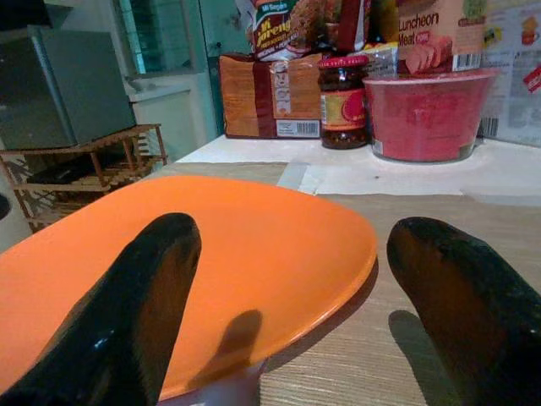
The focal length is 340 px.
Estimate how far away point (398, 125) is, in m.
0.350
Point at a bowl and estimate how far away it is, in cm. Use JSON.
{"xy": [425, 116], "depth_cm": 33.1}
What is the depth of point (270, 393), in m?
0.127
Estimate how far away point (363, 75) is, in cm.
40.8
